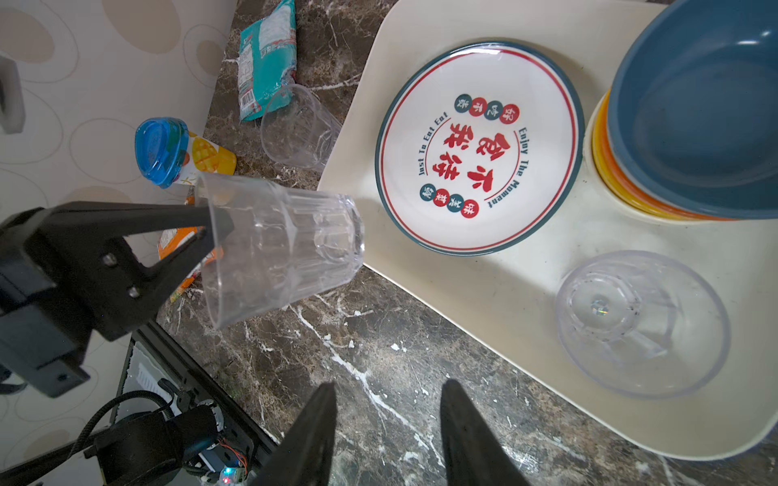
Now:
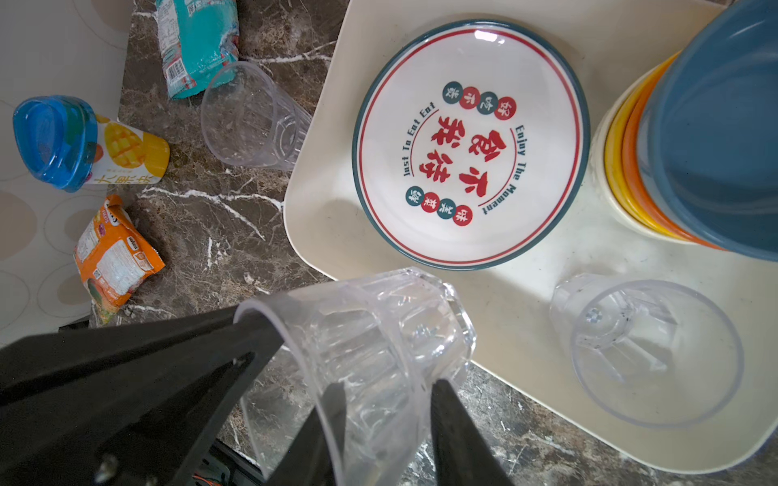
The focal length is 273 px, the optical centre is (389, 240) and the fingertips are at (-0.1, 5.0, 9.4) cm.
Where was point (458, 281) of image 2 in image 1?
[465, 270]
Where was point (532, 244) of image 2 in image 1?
[531, 231]
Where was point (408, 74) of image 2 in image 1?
[425, 90]
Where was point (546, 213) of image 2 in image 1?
[545, 203]
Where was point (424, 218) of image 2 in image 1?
[435, 212]
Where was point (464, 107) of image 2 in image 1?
[472, 115]
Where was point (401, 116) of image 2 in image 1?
[418, 124]
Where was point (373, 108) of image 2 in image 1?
[395, 117]
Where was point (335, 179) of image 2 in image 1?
[361, 181]
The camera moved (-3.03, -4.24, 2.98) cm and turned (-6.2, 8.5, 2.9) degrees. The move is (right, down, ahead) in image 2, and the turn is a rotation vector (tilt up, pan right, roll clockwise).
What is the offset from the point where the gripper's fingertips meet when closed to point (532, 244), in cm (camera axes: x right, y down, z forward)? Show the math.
Same point in image 1: (531, 231)
Lens distortion: small
Corrected for the turn = (531, 231) rotated by (6.2, -8.5, -2.9) degrees = (483, 197)
Shift in x = 483 - 532 = -49 px
Pixels from centre = 483 - 389 = 94 px
Depth = (focal length * move right - pixels from centre * move ahead) / shift = (273 * (-3.03) - 94 * 2.98) / (-49) = (-827.19 - 280.12) / (-49) = -1107.31 / (-49) = 22.6 cm
Right of the camera = (x - centre x) * depth / focal length = (532 - 389) * 22.6 / 273 = 11.8 cm
Down from the camera = (y - centre y) * depth / focal length = (244 - 240) * 22.6 / 273 = 0.3 cm
Offset = (right, down, depth) - fingertips = (11.8, 0.3, 22.6) - (-0.1, 5.0, 9.4) = (11.9, -4.7, 13.2) cm
Would the fingertips close on that exact spot? no
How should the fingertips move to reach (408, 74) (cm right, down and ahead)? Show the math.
Same point in image 1: (425, 90)
Lens distortion: small
Corrected for the turn = (425, 90) rotated by (6.2, -8.5, -2.9) degrees = (376, 49)
Shift in x = 376 - 408 = -32 px
Pixels from centre = 376 - 389 = -13 px
Depth = (focal length * move right - pixels from centre * move ahead) / shift = (273 * (-3.03) - (-13) * 2.98) / (-32) = (-827.19 - (-38.74)) / (-32) = -788.45 / (-32) = 24.6 cm
Right of the camera: about 1.7 cm
Down from the camera: about -14.1 cm
Offset = (right, down, depth) - fingertips = (1.7, -14.1, 24.6) - (-0.1, 5.0, 9.4) = (1.8, -19.1, 15.2) cm
Would the fingertips close on that exact spot? no
